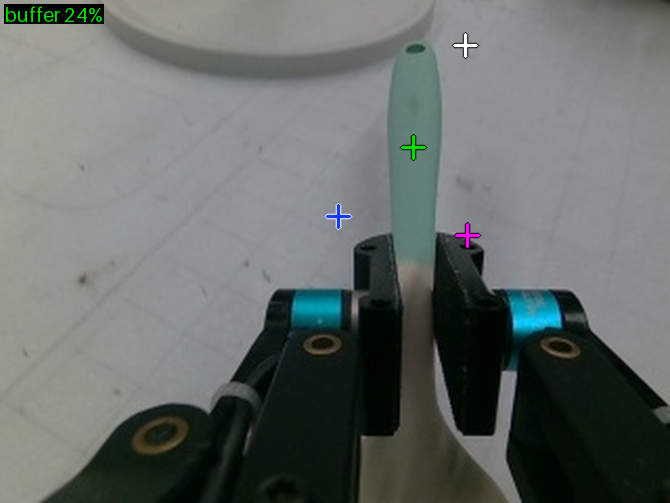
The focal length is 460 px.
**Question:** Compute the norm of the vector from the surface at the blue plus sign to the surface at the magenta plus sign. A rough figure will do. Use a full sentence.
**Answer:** The segment joining the surface at the blue plus sign and the surface at the magenta plus sign has a length of 5 cm.

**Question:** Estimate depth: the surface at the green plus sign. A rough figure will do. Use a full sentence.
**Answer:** The distance between the lens and the surface at the green plus sign is 13 cm.

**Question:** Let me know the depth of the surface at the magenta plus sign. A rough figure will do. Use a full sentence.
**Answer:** The distance between the camera and the surface at the magenta plus sign comes out to 17 cm.

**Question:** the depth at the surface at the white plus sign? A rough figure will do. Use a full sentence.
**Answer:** Measured from the camera, the surface at the white plus sign is 27 cm away.

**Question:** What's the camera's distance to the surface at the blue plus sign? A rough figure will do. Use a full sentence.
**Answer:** In this image, the depth of the surface at the blue plus sign is roughly 18 cm.

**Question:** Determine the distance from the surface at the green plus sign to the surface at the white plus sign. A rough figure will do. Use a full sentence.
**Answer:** As the crow flies, the surface at the green plus sign to the surface at the white plus sign is 18 cm.

